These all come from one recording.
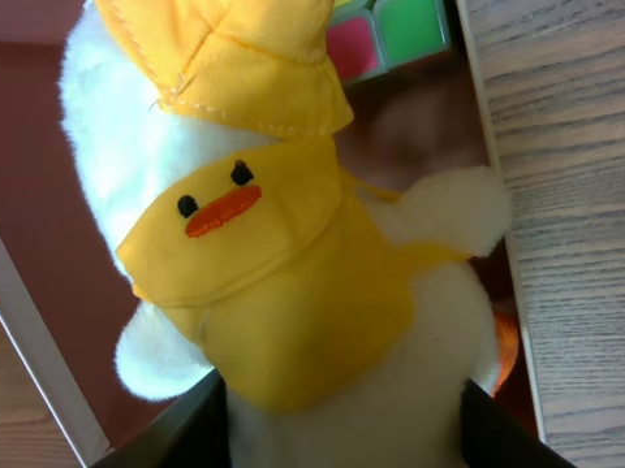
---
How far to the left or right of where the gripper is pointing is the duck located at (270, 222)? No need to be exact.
Roughly 10mm to the left.
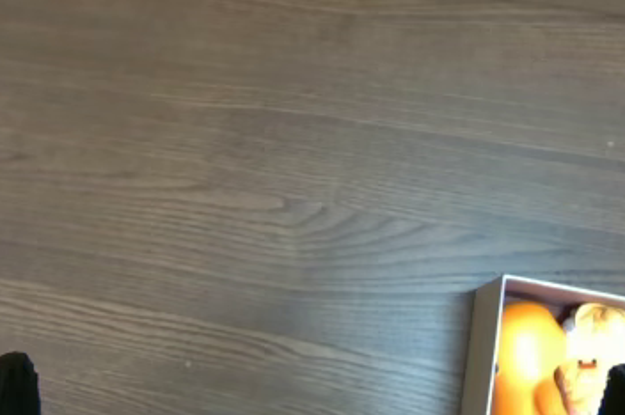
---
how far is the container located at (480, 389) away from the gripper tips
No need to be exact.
Around 374mm to the container located at (480, 389).
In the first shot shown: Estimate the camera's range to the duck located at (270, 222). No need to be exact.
The camera is 68mm from the duck located at (270, 222).
